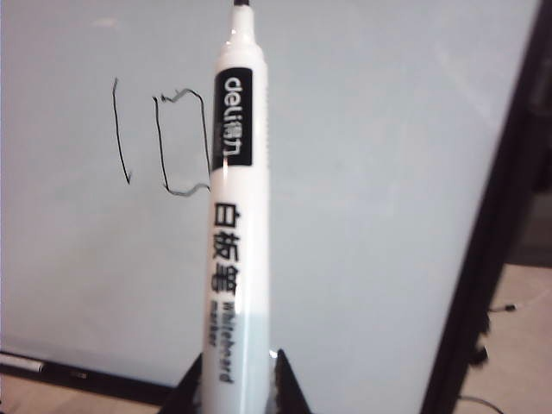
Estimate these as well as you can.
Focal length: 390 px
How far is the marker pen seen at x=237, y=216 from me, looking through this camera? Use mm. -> I'd say 90 millimeters.
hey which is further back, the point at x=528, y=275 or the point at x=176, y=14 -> The point at x=528, y=275, it's more distant.
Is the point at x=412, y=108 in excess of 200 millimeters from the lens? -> Yes
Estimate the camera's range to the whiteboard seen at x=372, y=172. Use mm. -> Maybe 397 millimeters.
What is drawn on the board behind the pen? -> Thin dark hand-drawn lines that look like the number 10 are on the board.
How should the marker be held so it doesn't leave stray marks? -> By the barrel, keeping the tip clear of surfaces.
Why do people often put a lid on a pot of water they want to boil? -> It traps heat, so it boils faster.
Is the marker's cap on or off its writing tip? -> The cap is off, leaving the dark writing tip exposed.
